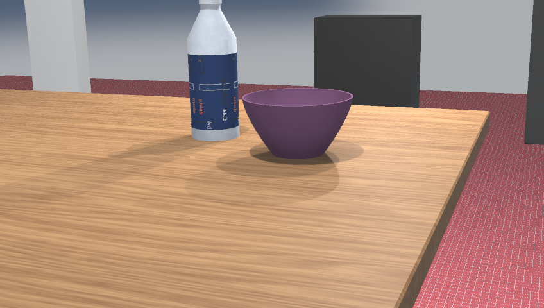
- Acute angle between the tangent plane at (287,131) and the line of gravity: 27°
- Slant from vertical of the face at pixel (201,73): 0°
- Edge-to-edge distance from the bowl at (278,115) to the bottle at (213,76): 5.4cm
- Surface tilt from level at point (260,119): 68°
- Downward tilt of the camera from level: 14°
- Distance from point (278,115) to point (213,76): 16.0cm
